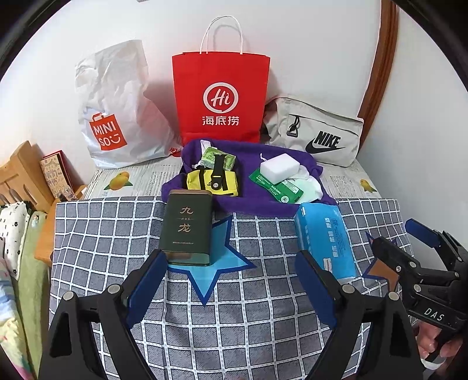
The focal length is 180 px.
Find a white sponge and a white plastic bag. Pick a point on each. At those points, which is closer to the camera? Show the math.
White sponge: at (279, 168), depth ≈ 37.2 cm
White plastic bag: at (114, 117), depth ≈ 29.4 cm
Compare the depths: 29.4 < 37.2
Answer: white plastic bag
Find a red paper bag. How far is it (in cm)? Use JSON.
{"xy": [221, 96], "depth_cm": 38.2}
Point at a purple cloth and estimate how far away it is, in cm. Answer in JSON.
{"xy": [254, 187], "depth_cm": 40.9}
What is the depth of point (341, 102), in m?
0.524
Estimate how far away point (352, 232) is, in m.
0.347
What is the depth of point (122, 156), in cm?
38.6
